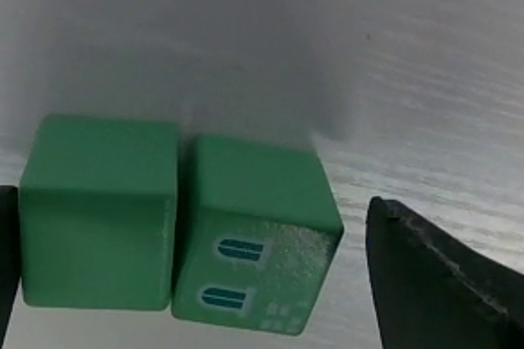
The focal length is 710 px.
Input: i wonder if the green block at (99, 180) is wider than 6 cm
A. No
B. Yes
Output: A.
